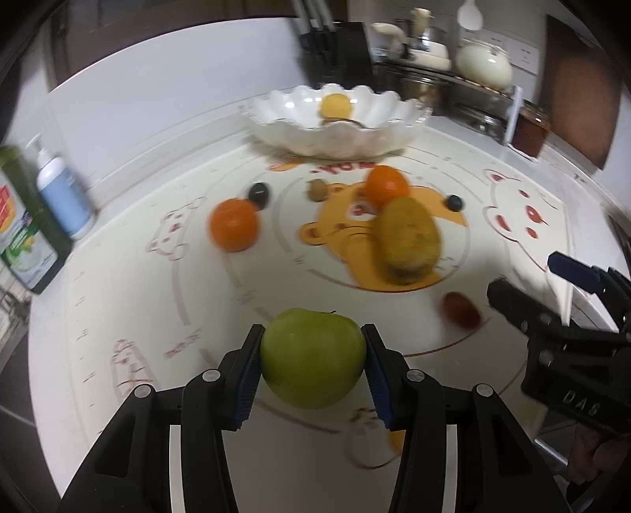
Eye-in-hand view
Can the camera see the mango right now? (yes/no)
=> Yes.
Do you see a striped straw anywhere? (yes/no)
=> No.
